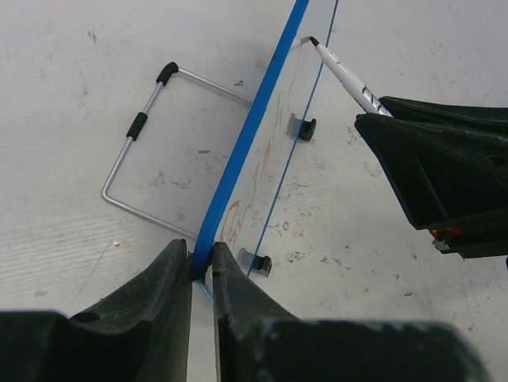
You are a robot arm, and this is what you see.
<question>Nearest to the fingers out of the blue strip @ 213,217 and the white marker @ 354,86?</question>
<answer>the blue strip</answer>
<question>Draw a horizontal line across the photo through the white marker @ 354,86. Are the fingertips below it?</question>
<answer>yes</answer>
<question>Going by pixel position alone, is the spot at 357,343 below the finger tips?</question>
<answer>yes</answer>
